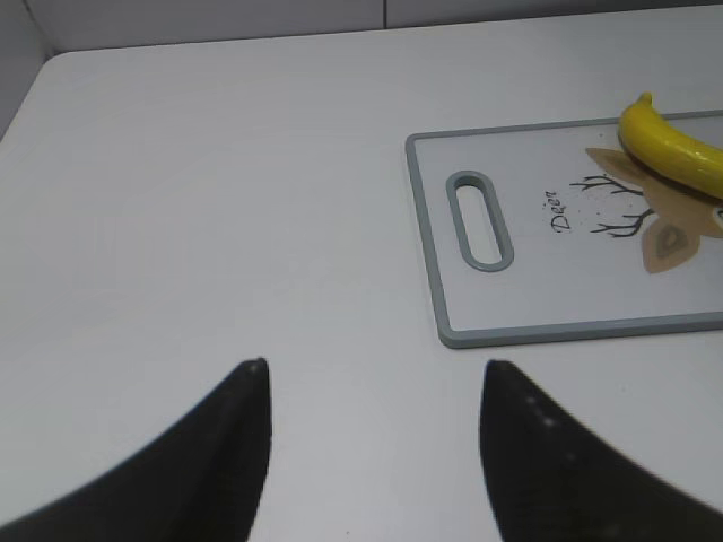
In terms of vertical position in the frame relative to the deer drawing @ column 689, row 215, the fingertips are further down.
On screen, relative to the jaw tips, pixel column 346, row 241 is higher.
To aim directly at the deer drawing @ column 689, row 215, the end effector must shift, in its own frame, down.
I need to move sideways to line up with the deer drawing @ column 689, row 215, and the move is 25 cm to the right.
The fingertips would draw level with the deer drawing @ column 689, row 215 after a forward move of 32 cm.
